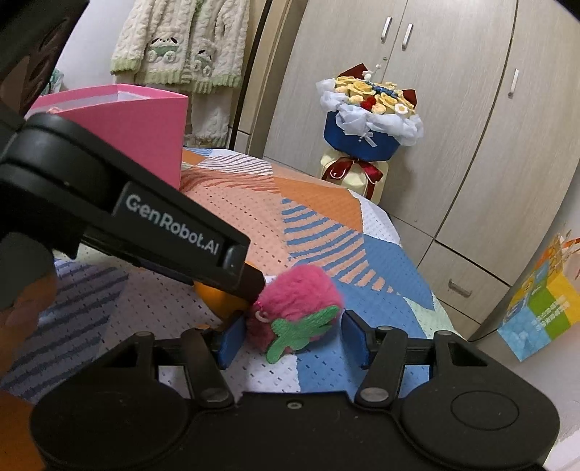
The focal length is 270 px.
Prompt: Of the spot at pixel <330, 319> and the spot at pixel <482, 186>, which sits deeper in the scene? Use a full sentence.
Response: Comparing the spot at pixel <330, 319> with the spot at pixel <482, 186>, the object at greater depth is the spot at pixel <482, 186>.

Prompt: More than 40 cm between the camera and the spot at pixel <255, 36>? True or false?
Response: true

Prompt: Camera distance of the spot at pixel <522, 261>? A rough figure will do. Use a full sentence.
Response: The picture puts the spot at pixel <522, 261> at a depth of 65 cm.

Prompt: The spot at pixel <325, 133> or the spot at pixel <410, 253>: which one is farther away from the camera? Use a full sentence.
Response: Depth comparison of the spot at pixel <325, 133> and the spot at pixel <410, 253>: the farther is the spot at pixel <410, 253>.

